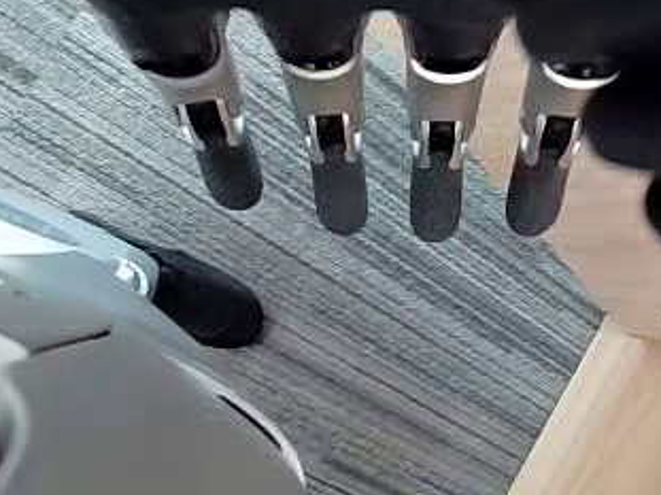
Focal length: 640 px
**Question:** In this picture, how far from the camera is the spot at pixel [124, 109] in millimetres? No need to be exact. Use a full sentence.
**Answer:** Looking through the camera, the spot at pixel [124, 109] is about 593 millimetres away.

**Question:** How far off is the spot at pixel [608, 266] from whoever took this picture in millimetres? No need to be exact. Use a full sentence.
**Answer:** The spot at pixel [608, 266] has a depth from the camera of 570 millimetres.

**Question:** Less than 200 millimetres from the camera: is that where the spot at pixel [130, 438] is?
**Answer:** Yes

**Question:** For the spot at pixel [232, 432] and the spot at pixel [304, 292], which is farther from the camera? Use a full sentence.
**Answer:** Out of the spot at pixel [232, 432] and the spot at pixel [304, 292], the one further from the camera is the spot at pixel [304, 292].

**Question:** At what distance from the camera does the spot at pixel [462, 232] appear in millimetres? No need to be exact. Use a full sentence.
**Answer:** As far as I can tell, the spot at pixel [462, 232] is 664 millimetres from the camera.

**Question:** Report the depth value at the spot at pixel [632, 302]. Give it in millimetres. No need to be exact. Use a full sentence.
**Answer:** The scene depth at the spot at pixel [632, 302] is 585 millimetres.

